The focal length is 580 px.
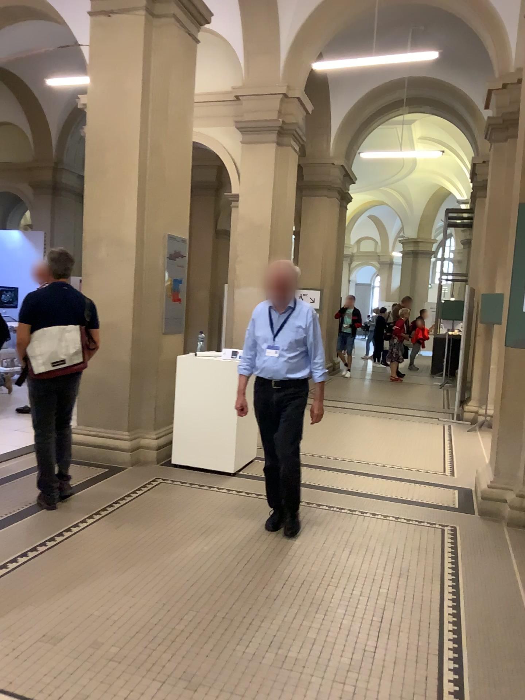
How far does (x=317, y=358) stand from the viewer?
3895 millimetres

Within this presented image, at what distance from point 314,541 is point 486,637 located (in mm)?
1216

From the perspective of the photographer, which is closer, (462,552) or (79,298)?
(462,552)

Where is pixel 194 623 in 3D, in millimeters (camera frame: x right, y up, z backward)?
(-320, -1269, -2684)

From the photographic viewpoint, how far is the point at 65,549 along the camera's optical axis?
3.40 metres

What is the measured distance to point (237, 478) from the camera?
4.90m

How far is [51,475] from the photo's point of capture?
4121 mm

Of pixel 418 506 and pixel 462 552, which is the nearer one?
pixel 462 552

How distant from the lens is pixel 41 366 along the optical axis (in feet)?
12.7

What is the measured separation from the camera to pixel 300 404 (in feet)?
12.4

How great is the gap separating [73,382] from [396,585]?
246 cm

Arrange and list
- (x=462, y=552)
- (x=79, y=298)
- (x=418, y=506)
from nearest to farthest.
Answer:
(x=462, y=552)
(x=79, y=298)
(x=418, y=506)

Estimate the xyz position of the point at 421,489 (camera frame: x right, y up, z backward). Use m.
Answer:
(1.30, -1.17, -4.80)

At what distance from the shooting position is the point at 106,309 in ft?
16.2

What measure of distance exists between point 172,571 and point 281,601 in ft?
2.11

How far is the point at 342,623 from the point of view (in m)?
2.76

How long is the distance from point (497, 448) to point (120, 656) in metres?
3.31

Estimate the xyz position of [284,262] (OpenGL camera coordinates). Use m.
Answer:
(0.13, 0.55, -3.72)

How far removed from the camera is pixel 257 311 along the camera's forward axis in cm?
393

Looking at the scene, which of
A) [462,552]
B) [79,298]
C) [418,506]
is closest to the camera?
[462,552]

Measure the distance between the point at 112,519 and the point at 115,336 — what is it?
1.67 m

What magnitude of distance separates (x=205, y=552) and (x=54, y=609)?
95cm
